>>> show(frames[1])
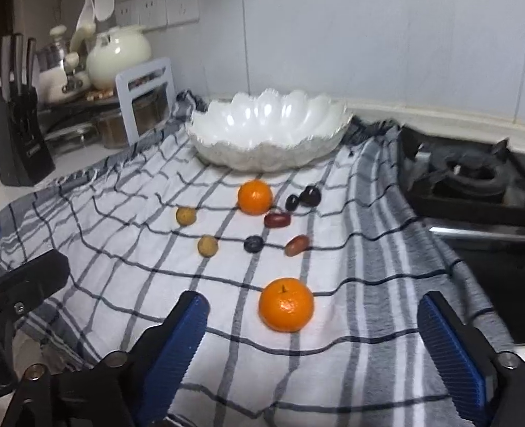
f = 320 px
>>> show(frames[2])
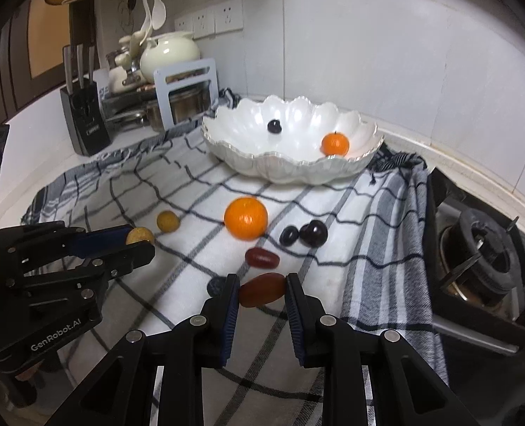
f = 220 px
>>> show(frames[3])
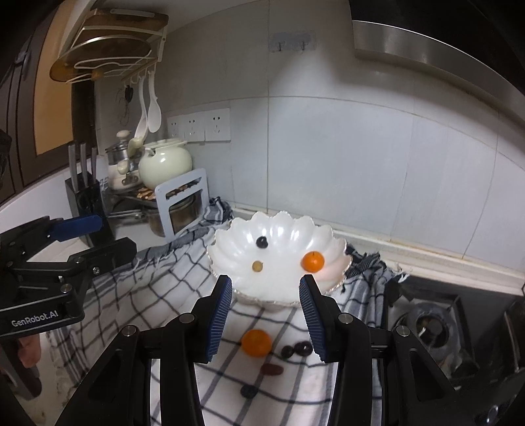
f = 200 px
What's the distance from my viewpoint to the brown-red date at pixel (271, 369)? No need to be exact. 23 cm
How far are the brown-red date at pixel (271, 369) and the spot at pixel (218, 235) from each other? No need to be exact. 29 cm
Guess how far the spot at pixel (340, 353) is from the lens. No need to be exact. 6 cm
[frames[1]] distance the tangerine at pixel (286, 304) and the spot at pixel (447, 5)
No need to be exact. 59 cm
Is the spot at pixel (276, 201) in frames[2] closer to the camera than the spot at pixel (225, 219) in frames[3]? Yes
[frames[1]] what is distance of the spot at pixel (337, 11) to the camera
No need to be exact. 51 cm
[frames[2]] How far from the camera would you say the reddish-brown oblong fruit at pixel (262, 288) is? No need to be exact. 11 cm
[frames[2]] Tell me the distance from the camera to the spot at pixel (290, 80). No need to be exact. 42 cm
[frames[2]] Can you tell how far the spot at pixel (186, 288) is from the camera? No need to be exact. 18 cm
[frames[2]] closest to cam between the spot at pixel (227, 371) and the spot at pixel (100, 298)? The spot at pixel (100, 298)
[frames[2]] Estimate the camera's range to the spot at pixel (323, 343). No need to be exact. 7 cm
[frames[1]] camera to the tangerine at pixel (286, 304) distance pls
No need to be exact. 25 cm
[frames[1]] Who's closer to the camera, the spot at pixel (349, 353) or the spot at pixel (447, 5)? The spot at pixel (349, 353)
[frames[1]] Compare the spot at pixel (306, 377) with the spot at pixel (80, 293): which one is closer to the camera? The spot at pixel (306, 377)
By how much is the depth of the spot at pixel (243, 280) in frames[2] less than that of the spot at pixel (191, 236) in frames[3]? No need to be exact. 31 cm
